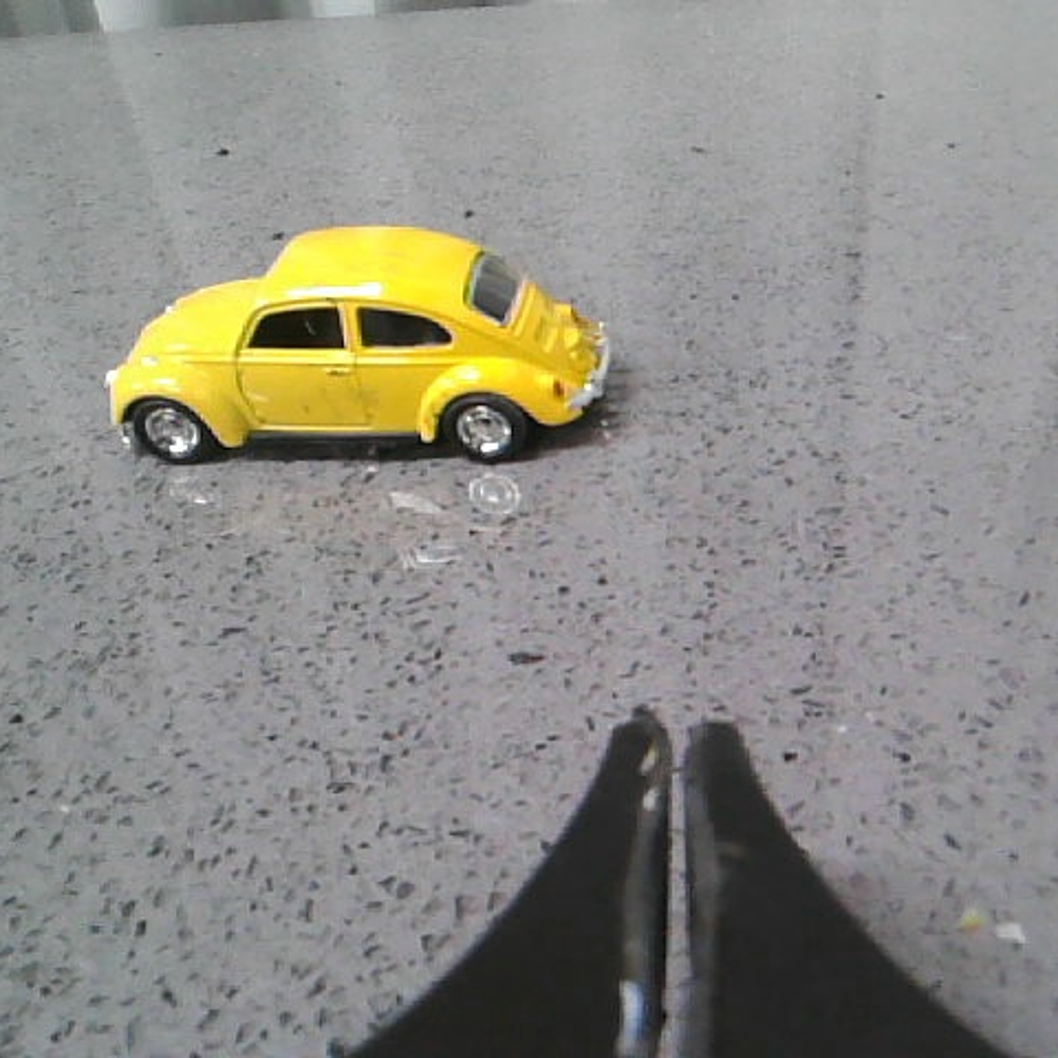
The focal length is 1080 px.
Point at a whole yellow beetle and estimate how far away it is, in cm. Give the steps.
Pixel: (362, 344)
Endpoints: (133, 344), (609, 344)
Size in the image = 609 - 133 = 476 px
True size ≈ 10.6 cm
Depth = focal length × true size / size in the image = 1080 × 10.6 / 476 = 24.1 cm
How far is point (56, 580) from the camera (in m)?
0.214
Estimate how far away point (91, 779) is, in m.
0.174
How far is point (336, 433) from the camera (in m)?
0.241
